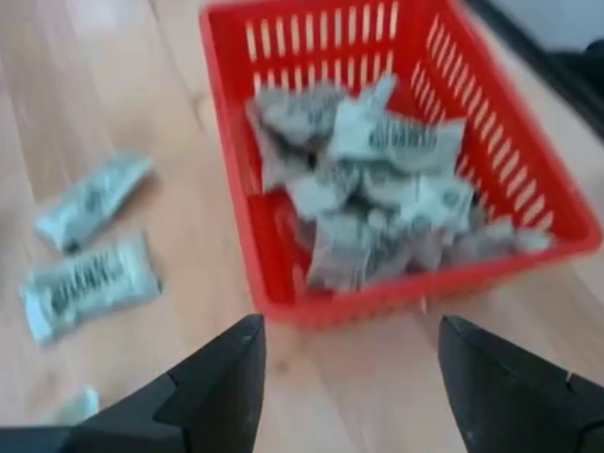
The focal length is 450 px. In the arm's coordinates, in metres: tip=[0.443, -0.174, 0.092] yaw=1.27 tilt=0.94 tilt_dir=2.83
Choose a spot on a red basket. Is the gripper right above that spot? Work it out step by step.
Red basket: at (278, 42)
Spot straight below the gripper: (339, 414)
Gap right in the image ≈ -0.026 m
Gap up in the image ≈ 0.156 m
Image right, in the arm's axes = (cos(yaw), sin(yaw)) = (cos(1.27), sin(1.27)) = (0.296, 0.955)
Image up, in the arm's axes = (-sin(yaw), cos(yaw)) = (-0.955, 0.296)
Move = gap right × image right + gap up × image up = -0.026 × (0.296, 0.955) + 0.156 × (-0.955, 0.296) = (-0.157, 0.021) m
Goal = tip + move = (0.443, -0.174) + (-0.157, 0.021) = (0.286, -0.153) m
Distance to move = √((-0.157)² + 0.021²) = 0.158 m
Lined up (within 0.02 m)? 0.158 ≥ 0.02, so no
